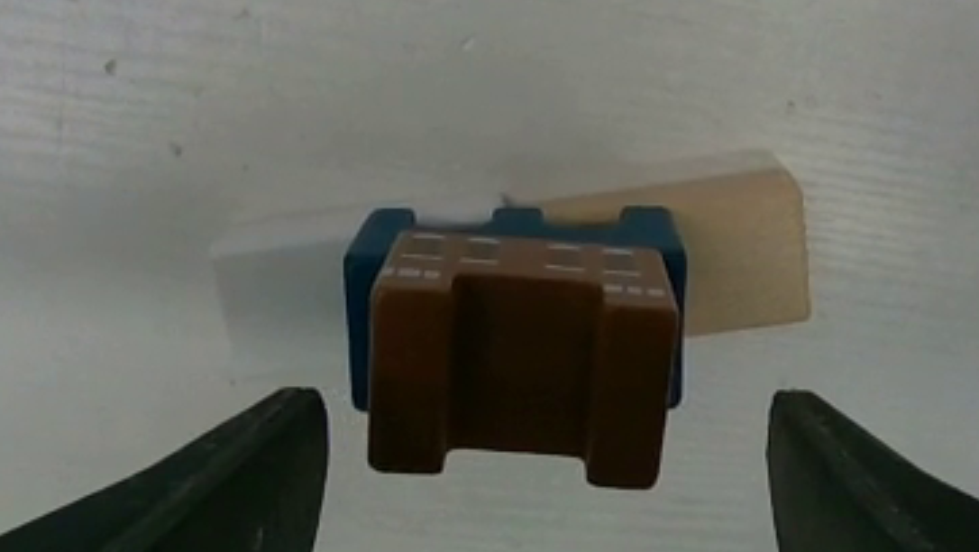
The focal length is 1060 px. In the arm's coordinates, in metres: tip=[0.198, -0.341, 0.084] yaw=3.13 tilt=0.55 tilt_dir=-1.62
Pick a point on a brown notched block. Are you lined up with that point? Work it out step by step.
Brown notched block: pixel (512, 345)
Going straight down, the gripper lands at: (536, 417)
Error right in the image ≈ -0.004 m
Error up in the image ≈ 0.012 m
Image right, in the arm's axes = (cos(yaw), sin(yaw)) = (cos(3.13), sin(3.13)) = (-1.000, 0.012)
Image up, in the arm's axes = (-sin(yaw), cos(yaw)) = (-0.012, -1.000)
Move = error right × image right + error up × image up = -0.004 × (-1.000, 0.012) + 0.012 × (-0.012, -1.000) = (0.004, -0.012) m
Target = tip + move = (0.198, -0.341) + (0.004, -0.012) = (0.202, -0.353) m
Distance to move = √(0.004² + (-0.012)²) = 0.013 m
Lined up (within 0.02 m)? 0.013 < 0.02, so yes
